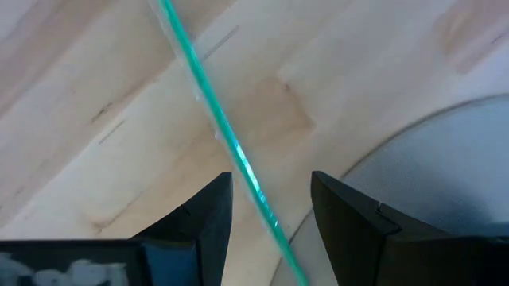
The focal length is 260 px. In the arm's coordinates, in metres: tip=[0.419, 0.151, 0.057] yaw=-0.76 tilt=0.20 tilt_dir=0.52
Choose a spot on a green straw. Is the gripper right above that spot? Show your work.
Green straw: pixel (244, 171)
Where the gripper would land: (264, 153)
Offset right in the image ≈ -0.012 m
Offset up in the image ≈ -0.012 m
Image right, in the arm's axes = (cos(yaw), sin(yaw)) = (cos(-0.76), sin(-0.76)) = (0.725, -0.689)
Image up, in the arm's axes = (-sin(yaw), cos(yaw)) = (0.689, 0.725)
Move = offset right × image right + offset up × image up = -0.012 × (0.725, -0.689) + (-0.012) × (0.689, 0.725) = (-0.017, 0.000) m
Target = tip + move = (0.419, 0.151) + (-0.017, 0.000) = (0.402, 0.151) m
Distance to move = √((-0.017)² + 0.000²) = 0.017 m
Lined up (within 0.02 m)? 0.017 < 0.02, so yes
